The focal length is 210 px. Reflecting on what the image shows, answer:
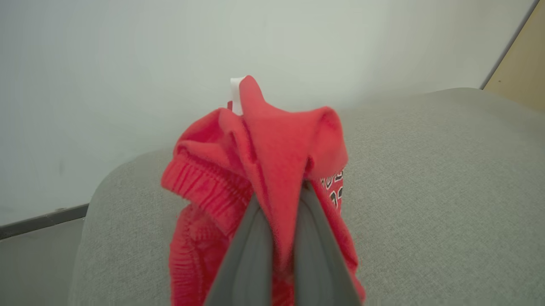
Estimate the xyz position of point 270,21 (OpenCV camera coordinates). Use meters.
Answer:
(-0.008, -0.323, 0.457)

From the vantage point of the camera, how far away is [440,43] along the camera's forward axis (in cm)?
65.6

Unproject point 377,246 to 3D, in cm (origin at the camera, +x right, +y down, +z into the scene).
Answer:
(10.1, 7.8, 20.3)

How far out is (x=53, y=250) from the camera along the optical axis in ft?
1.86

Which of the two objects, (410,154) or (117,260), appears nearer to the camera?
(117,260)

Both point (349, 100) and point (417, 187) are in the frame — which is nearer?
point (417, 187)

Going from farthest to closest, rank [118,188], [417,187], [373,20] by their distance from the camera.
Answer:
[373,20], [118,188], [417,187]

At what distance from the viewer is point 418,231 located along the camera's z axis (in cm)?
21.1

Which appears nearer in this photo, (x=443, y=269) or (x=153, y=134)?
(x=443, y=269)

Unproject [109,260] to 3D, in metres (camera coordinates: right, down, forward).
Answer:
(-0.176, 0.100, 0.218)

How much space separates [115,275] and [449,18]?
976 mm

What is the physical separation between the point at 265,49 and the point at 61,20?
0.38 meters

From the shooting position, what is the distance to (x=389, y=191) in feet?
0.82

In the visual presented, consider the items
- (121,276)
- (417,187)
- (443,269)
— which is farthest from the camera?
(417,187)

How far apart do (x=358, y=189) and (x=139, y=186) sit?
0.957ft

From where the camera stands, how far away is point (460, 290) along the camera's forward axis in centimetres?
17.1

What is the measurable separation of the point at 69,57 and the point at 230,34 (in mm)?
310

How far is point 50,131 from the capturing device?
1.420ft

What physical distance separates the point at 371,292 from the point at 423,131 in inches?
11.29

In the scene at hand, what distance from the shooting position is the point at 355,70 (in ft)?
2.03

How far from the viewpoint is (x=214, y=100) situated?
529mm

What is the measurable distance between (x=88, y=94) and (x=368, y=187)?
0.56m

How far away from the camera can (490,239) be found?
0.20 meters
